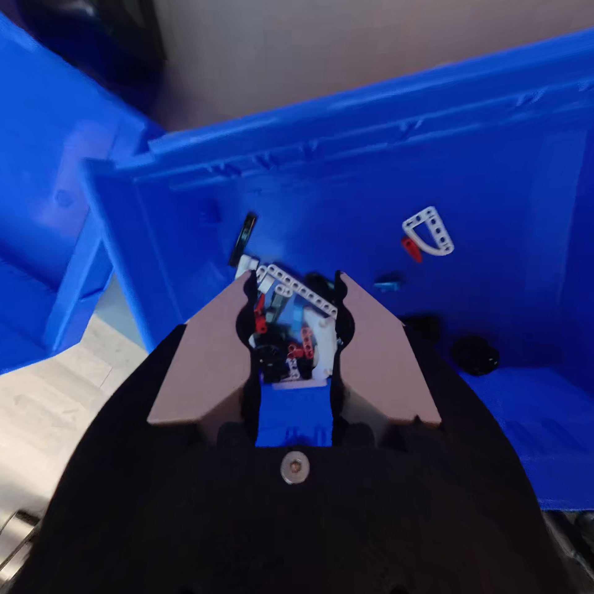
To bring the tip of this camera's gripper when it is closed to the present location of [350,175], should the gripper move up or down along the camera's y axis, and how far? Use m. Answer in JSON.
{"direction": "up", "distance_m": 0.074}

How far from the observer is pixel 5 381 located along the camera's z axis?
49.93 inches

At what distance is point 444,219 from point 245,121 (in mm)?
162

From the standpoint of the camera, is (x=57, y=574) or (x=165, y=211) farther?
(x=165, y=211)

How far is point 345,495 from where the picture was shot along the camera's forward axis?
46 millimetres

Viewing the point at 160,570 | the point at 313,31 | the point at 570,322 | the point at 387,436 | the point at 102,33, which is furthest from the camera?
the point at 570,322

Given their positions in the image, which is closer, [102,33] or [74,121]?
[102,33]

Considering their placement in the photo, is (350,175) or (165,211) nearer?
(165,211)

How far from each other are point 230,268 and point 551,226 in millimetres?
247

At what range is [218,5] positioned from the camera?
163 millimetres

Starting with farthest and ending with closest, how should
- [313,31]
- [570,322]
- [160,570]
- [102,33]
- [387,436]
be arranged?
[570,322], [313,31], [102,33], [387,436], [160,570]

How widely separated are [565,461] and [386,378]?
175 millimetres

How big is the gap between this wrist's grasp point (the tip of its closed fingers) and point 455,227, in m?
0.131

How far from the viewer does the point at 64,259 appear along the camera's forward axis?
9.16 inches

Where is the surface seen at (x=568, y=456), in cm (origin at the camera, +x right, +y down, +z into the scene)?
(16.8, 9.9, 15.4)

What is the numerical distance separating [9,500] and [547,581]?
108.33 inches

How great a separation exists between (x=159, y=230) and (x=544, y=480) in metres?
0.266

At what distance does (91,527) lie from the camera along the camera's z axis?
45 mm

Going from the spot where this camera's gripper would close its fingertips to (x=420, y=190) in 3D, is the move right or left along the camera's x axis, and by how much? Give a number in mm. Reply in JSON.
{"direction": "right", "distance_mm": 91}

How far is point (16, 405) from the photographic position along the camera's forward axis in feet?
4.321

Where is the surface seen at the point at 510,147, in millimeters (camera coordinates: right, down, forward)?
(145, -101, 169)

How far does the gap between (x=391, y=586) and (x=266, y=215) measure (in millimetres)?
200

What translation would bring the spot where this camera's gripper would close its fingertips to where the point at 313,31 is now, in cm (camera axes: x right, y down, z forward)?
(1.1, -16.0, 1.0)

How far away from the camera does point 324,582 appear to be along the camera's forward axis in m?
0.037

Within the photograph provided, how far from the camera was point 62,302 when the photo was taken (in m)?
0.188

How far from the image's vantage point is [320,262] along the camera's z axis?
8.21 inches

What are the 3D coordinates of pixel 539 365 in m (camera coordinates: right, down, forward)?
(0.209, 0.059, 0.215)
